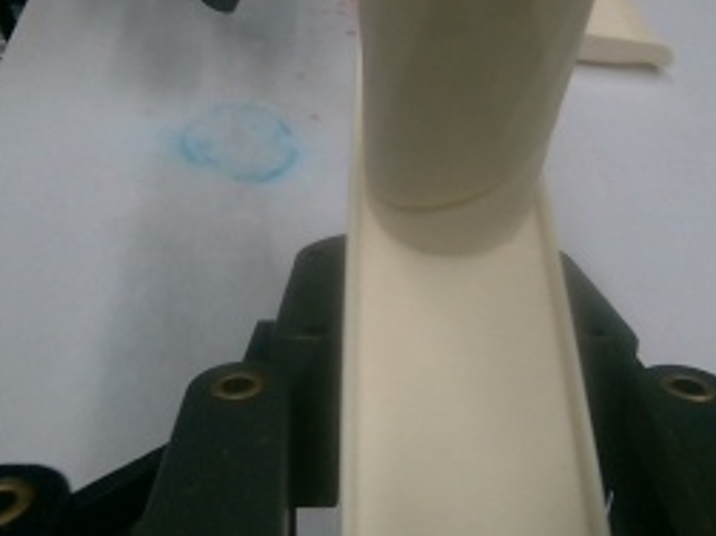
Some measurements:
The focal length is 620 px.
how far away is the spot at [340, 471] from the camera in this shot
It's roughly 6.9 cm from the lens.
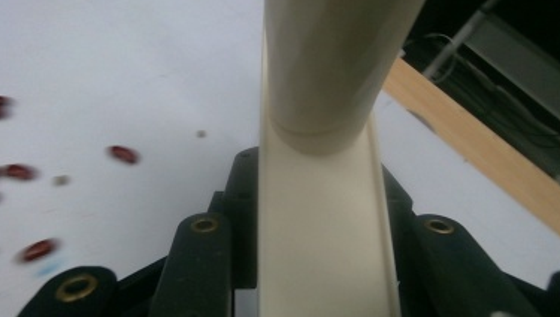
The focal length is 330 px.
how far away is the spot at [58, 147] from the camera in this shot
It's roughly 18.0 cm from the lens.
